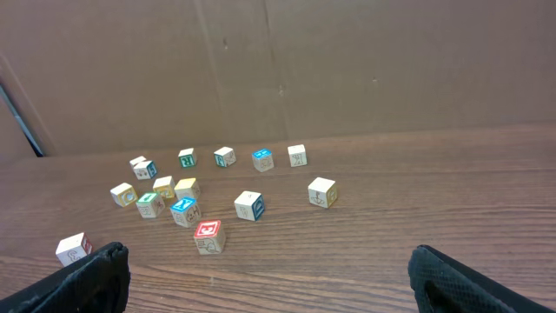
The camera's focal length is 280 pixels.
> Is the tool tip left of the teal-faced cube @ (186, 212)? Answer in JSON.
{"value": false}
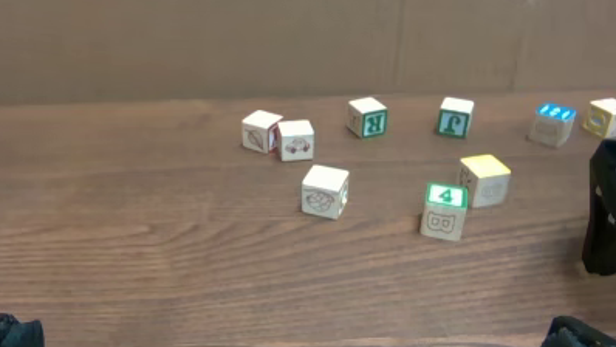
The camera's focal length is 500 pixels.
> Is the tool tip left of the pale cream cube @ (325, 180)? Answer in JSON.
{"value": true}
